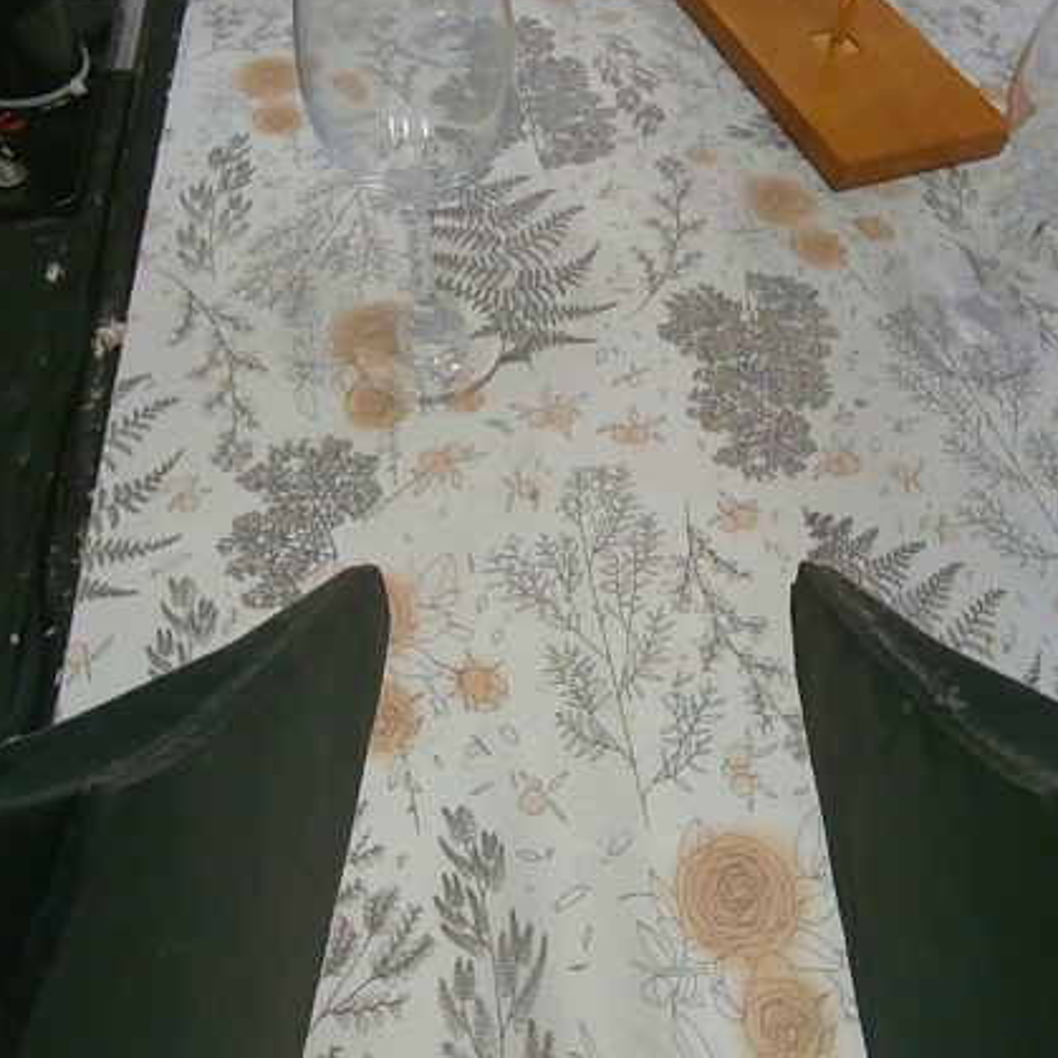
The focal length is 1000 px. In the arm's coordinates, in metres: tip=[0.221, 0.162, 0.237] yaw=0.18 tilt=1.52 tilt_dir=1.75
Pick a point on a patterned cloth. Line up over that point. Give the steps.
Patterned cloth: at (587, 867)
Going straight down, the gripper lands at: (525, 927)
Offset right in the image ≈ 0.020 m
Offset up in the image ≈ 0.020 m
Image right, in the arm's axes = (cos(yaw), sin(yaw)) = (cos(0.18), sin(0.18)) = (0.984, 0.179)
Image up, in the arm's axes = (-sin(yaw), cos(yaw)) = (-0.179, 0.984)
Move = offset right × image right + offset up × image up = 0.020 × (0.984, 0.179) + 0.020 × (-0.179, 0.984) = (0.016, 0.023) m
New position = tip + move = (0.221, 0.162) + (0.016, 0.023) = (0.237, 0.185) m
Distance to move = √(0.016² + 0.023²) = 0.028 m
Lined up before moving (within 0.02 m)? 0.028 ≥ 0.02, so no
